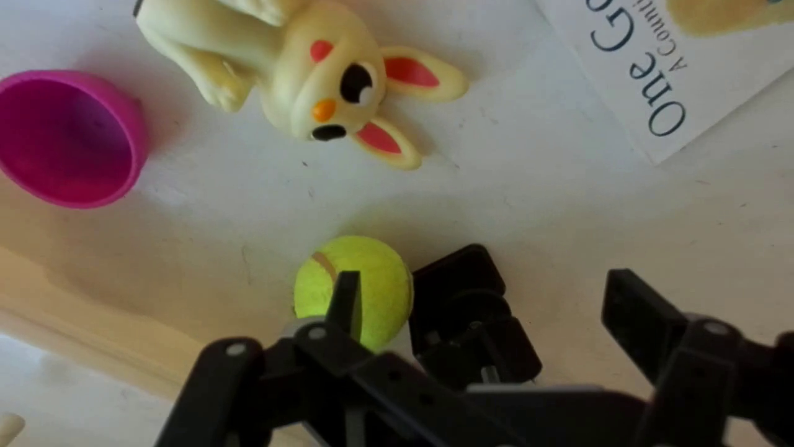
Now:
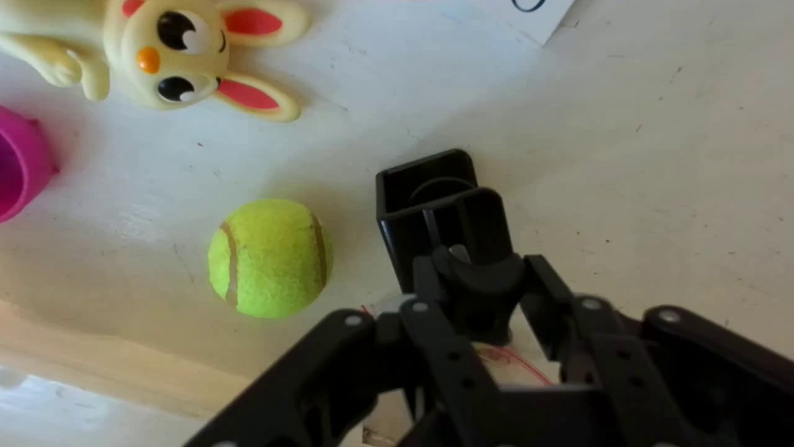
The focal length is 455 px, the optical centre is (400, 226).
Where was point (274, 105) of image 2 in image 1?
[396, 151]
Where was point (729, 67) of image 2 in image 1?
[778, 212]
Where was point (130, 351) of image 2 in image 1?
[168, 337]
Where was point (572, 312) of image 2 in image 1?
on the gripper
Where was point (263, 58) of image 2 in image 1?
[402, 104]
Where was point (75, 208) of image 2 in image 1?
[149, 192]
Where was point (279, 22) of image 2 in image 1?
[436, 81]
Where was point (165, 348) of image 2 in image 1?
[199, 336]
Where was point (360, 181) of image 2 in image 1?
[444, 230]
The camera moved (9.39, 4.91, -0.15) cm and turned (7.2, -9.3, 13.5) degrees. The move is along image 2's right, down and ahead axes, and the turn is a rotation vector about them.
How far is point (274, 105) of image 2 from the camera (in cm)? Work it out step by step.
Match in image 1: (396, 151)
Lens distortion: small
With the camera's turn undone = (396, 151) rotated by (-7.2, 9.3, -13.5) degrees = (459, 202)
Shift in x = 459 - 274 = 185 px
Pixels from centre = 459 - 400 = 59 px
Depth = (focal length * move right - pixels from centre * move ahead) / shift = (455 * 9.39 - 59 * (-0.15)) / 185 = (4272.45 - (-8.85)) / 185 = 4281.3 / 185 = 23.1 cm
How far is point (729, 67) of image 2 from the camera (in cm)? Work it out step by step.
Match in image 1: (778, 212)
Lens distortion: small
With the camera's turn undone = (778, 212) rotated by (-7.2, 9.3, -13.5) degrees = (909, 160)
Shift in x = 909 - 729 = 180 px
Pixels from centre = 909 - 400 = 509 px
Depth = (focal length * move right - pixels from centre * move ahead) / shift = (455 * 9.39 - 509 * (-0.15)) / 180 = (4272.45 - (-76.35)) / 180 = 4348.8 / 180 = 24.2 cm
